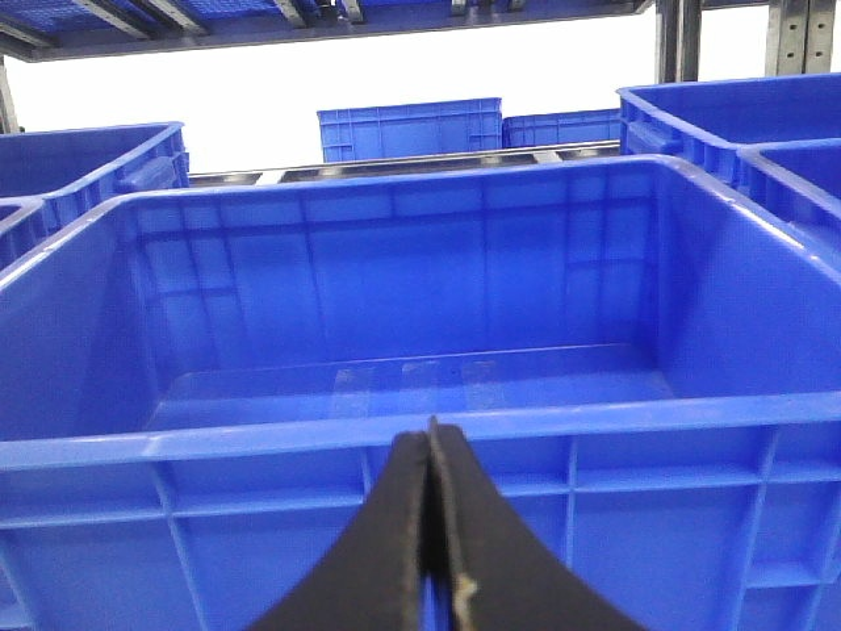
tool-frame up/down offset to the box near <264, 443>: 4.7 centimeters down.
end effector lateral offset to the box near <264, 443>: 5.3 centimeters left.
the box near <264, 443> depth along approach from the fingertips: 8.3 centimeters.
